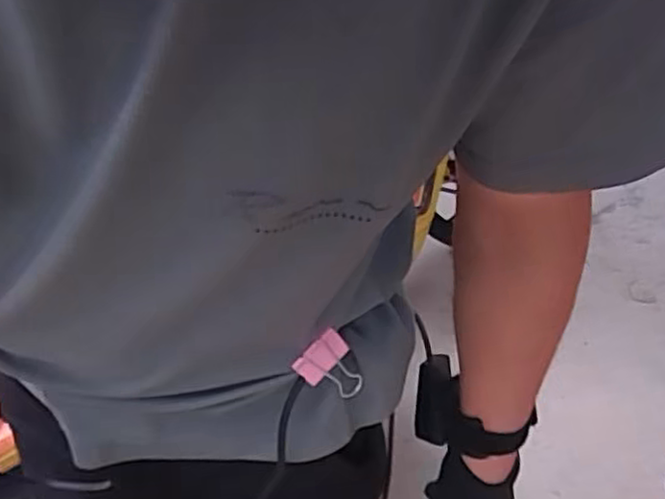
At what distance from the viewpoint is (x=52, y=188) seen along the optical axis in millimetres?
257

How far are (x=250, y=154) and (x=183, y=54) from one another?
0.05m

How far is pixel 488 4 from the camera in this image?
22.0 centimetres

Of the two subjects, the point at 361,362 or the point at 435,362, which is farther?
the point at 435,362

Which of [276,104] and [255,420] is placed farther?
[255,420]

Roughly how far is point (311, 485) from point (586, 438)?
3.477 feet

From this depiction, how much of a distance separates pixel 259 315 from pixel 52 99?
140mm

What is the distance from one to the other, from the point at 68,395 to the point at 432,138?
27.9cm

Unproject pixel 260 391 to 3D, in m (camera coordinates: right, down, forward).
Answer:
(-0.042, 0.083, 0.397)

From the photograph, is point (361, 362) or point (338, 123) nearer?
point (338, 123)

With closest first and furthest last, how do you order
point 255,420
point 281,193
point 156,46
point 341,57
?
point 156,46 < point 341,57 < point 281,193 < point 255,420

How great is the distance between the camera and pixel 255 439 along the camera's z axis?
1.382 ft

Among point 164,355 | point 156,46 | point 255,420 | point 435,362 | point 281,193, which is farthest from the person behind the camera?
point 435,362

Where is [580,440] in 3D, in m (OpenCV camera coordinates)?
(0.504, 0.389, 1.359)

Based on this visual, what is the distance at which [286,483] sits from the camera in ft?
1.49

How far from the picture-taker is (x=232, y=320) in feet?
1.05

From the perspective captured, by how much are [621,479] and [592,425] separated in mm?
121

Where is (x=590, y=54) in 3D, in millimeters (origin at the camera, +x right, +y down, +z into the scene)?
(98, -74, 255)

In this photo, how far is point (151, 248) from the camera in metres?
0.27

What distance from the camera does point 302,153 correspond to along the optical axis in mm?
248

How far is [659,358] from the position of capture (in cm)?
147.7

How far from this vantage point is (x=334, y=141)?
24.8 cm

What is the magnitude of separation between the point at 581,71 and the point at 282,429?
271 millimetres
